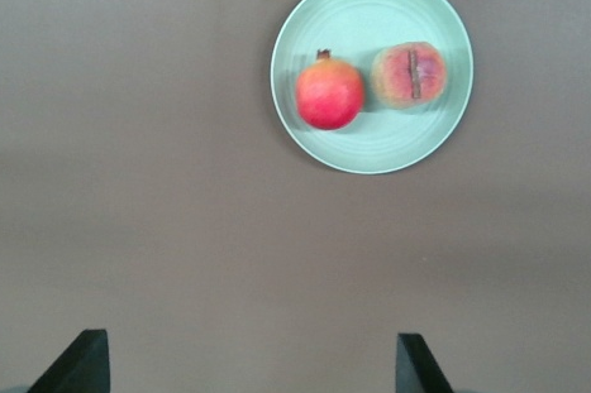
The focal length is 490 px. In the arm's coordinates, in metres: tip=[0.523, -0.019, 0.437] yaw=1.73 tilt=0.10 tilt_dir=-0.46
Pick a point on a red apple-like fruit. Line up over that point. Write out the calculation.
Red apple-like fruit: at (329, 91)
Where the gripper would land: (297, 144)
Offset right in the image ≈ 0.035 m
Offset up in the image ≈ 0.066 m
Image right, in the arm's axes = (cos(yaw), sin(yaw)) = (cos(1.73), sin(1.73)) = (-0.159, 0.987)
Image up, in the arm's axes = (-sin(yaw), cos(yaw)) = (-0.987, -0.159)
Move = offset right × image right + offset up × image up = 0.035 × (-0.159, 0.987) + 0.066 × (-0.987, -0.159) = (-0.071, 0.024) m
Goal = tip + move = (0.523, -0.019) + (-0.071, 0.024) = (0.452, 0.005) m
Length of the move = √((-0.071)² + 0.024²) = 0.075 m
Already lined up (within 0.02 m)? 0.075 ≥ 0.02, so no
